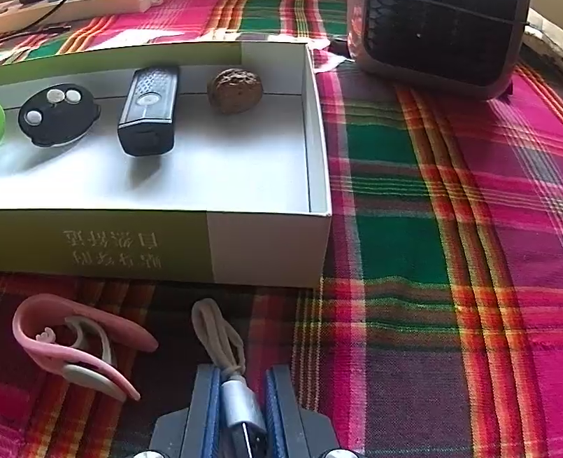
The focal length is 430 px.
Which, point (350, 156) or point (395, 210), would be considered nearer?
point (395, 210)

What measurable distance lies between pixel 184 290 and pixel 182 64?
0.149 meters

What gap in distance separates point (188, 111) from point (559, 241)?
0.210 meters

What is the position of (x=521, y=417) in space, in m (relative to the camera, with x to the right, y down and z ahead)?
(0.084, 0.061, 0.121)

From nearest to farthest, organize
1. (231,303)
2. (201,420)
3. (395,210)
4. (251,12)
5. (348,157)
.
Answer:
(201,420)
(231,303)
(395,210)
(348,157)
(251,12)

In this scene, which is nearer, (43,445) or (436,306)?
(43,445)

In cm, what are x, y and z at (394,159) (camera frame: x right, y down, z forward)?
(5.8, -3.6, 21.6)

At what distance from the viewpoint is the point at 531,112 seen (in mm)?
279

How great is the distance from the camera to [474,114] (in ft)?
0.851

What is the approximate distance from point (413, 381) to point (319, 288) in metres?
0.048

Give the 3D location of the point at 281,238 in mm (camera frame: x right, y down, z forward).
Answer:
(0, 3, 135)

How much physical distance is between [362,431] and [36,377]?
10.9 cm

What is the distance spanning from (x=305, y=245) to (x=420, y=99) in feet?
0.577

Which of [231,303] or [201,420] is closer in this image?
[201,420]

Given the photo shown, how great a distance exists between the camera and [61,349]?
0.371ft

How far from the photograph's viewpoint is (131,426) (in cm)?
11.5

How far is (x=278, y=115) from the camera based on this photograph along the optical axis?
235 millimetres

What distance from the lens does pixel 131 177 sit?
195 millimetres

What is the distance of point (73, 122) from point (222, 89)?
0.084m

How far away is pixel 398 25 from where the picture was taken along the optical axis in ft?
0.802

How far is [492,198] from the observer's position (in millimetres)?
199

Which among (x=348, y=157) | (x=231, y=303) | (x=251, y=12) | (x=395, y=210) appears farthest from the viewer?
(x=251, y=12)

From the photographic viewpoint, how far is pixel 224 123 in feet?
0.747
